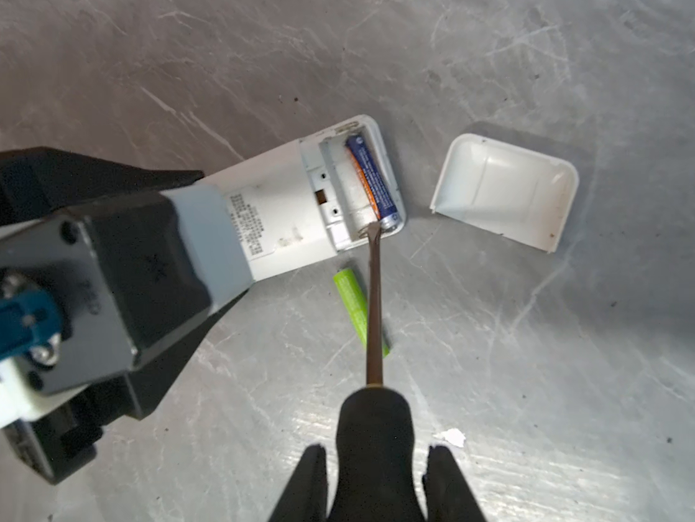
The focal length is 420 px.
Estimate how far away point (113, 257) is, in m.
0.08
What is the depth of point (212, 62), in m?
0.24
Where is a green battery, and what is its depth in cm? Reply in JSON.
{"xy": [347, 282], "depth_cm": 20.0}
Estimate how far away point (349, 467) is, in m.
0.08
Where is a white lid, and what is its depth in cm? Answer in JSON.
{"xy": [504, 188], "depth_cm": 18.5}
